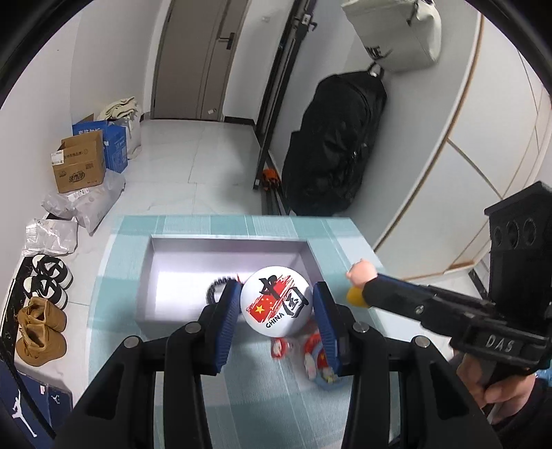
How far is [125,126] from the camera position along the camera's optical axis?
3.028ft

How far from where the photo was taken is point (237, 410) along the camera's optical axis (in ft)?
0.47

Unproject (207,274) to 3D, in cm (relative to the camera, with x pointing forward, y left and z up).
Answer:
(24.7, 8.2, -4.7)

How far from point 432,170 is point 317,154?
287mm

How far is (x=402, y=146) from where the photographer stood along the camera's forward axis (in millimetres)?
406

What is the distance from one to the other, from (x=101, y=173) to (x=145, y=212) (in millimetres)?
306

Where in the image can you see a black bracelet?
[215, 284]

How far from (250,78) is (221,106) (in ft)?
1.47

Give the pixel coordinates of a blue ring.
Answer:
[318, 359]

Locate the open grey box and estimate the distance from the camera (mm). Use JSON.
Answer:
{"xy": [179, 307], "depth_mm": 208}

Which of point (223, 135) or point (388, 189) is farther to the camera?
point (223, 135)

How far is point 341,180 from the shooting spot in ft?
1.68

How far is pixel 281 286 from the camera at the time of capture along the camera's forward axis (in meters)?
0.12

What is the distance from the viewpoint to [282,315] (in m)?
0.11

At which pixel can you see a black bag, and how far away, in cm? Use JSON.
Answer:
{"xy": [338, 145], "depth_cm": 45.6}

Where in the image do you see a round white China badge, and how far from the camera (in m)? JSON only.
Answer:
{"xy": [276, 305], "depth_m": 0.113}

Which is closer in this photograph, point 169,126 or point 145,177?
point 145,177

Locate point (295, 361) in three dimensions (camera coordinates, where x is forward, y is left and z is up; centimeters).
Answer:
(19.6, -2.1, -13.3)

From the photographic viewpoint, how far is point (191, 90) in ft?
5.78

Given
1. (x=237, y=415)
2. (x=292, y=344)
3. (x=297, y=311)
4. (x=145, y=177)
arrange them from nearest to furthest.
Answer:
(x=297, y=311), (x=237, y=415), (x=292, y=344), (x=145, y=177)

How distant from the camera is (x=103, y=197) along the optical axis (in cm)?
71.6

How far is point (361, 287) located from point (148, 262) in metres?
0.19
